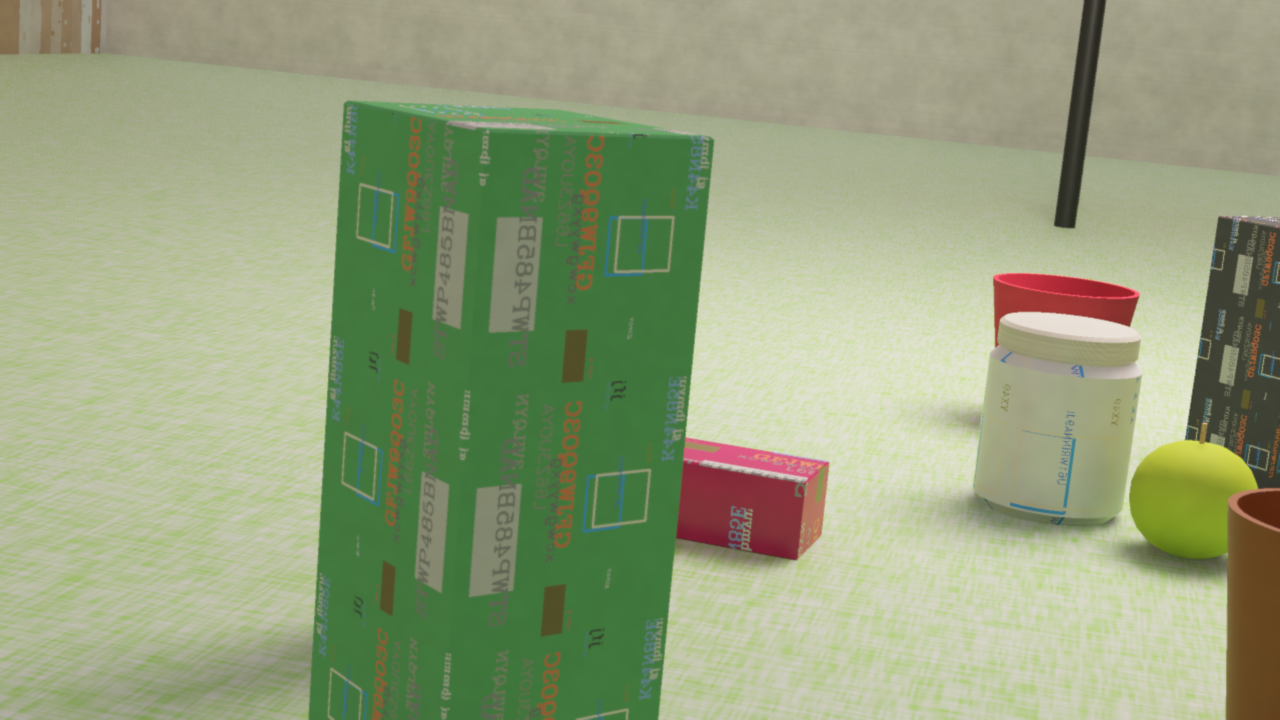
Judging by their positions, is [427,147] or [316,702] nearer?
[427,147]

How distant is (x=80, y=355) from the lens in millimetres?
1128

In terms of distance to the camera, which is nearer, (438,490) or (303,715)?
(438,490)

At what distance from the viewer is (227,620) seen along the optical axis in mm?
697

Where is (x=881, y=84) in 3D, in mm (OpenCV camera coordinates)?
(531, -605, 4033)

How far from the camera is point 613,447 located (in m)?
0.474

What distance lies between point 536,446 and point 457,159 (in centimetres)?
7.4

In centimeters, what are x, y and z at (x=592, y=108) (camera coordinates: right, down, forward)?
(-10.5, -55.3, 403.8)

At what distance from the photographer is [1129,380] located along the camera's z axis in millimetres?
931

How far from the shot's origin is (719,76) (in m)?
4.117

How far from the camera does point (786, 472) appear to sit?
84.4 cm

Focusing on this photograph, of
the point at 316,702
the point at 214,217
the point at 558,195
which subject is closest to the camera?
the point at 558,195

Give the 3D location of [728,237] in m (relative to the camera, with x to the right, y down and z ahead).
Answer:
(0.096, -0.133, 1.994)

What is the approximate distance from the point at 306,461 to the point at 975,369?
1.944 feet

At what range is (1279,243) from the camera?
104.0 centimetres

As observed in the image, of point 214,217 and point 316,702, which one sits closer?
point 316,702

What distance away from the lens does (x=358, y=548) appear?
49.0 centimetres

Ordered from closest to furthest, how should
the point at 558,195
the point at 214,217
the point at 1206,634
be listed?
the point at 558,195 < the point at 1206,634 < the point at 214,217

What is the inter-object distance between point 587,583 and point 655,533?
0.024 meters

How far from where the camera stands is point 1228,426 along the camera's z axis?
107.4 cm

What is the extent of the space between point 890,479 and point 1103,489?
12.0 cm

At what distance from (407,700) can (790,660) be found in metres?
0.265

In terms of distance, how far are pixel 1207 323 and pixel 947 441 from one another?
0.549 feet
